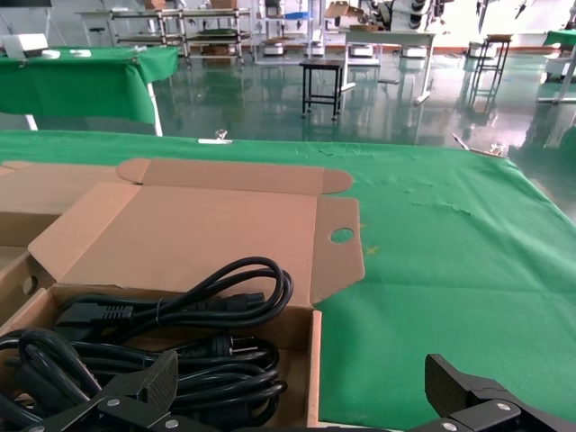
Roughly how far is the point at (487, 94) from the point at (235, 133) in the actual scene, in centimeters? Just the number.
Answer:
257.8
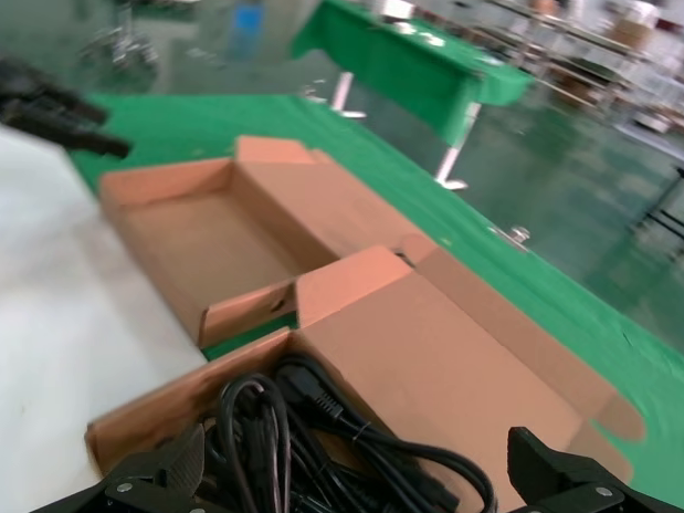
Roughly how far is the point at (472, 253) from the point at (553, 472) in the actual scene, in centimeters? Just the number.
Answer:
60.2
